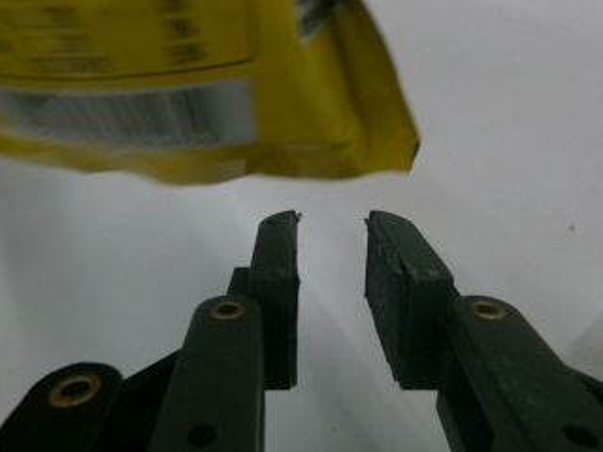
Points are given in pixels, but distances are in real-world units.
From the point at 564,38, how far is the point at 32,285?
292 mm

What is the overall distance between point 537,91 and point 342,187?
0.111 m

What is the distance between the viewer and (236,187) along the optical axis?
189 mm

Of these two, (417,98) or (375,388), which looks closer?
(375,388)

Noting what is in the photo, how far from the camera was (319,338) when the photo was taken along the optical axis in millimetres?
139

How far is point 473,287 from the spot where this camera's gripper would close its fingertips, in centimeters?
6.1

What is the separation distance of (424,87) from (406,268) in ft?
0.550

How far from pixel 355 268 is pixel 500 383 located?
0.101 metres

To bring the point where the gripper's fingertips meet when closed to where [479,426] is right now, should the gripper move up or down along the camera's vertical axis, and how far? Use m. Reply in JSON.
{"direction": "down", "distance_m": 0.023}

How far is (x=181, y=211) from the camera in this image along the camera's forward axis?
18.5 cm

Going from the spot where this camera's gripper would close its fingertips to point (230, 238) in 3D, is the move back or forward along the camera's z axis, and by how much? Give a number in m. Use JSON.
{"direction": "forward", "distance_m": 0.059}

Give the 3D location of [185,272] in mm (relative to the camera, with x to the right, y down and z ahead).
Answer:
(-46, 18, 164)

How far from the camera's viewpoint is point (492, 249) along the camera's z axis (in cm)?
15.0

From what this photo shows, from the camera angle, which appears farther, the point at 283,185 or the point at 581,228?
the point at 283,185

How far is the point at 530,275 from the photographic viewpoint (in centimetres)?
14.1

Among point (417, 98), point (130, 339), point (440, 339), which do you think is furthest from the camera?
point (417, 98)

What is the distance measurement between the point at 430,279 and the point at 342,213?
0.101 metres

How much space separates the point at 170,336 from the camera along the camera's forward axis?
0.483 ft

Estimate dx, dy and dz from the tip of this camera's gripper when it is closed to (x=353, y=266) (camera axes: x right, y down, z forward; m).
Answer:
(0.011, 0.009, 0.042)

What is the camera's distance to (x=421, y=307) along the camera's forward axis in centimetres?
7.3

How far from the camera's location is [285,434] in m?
0.122

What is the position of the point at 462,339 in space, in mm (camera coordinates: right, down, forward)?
(26, 18, 65)

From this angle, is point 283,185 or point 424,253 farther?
point 283,185

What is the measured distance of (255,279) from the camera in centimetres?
7.6

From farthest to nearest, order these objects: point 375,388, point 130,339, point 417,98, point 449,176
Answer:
point 417,98, point 449,176, point 130,339, point 375,388

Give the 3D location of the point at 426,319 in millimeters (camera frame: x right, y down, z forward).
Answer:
(22, 17, 74)

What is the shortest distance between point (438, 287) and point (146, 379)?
0.051 metres
